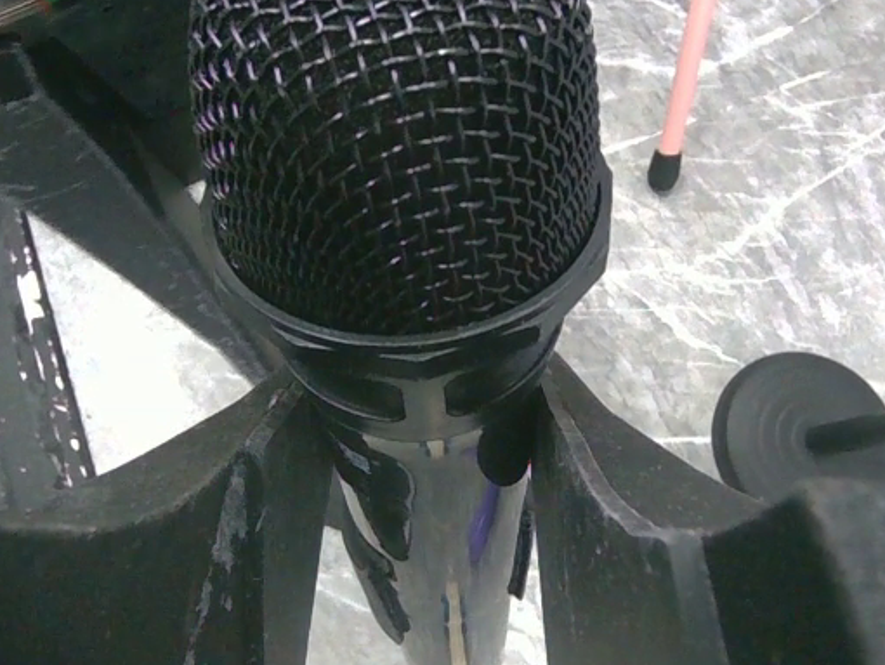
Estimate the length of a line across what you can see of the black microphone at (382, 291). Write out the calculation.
Actual size ≈ 4.3 cm
Edge pixels: (233, 303), (600, 274)
Size in pixels = √((600 − 233)² + (303 − 274)²) = 368 px
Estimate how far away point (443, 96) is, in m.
0.070
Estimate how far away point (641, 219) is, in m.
0.493
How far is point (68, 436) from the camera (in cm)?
42.7
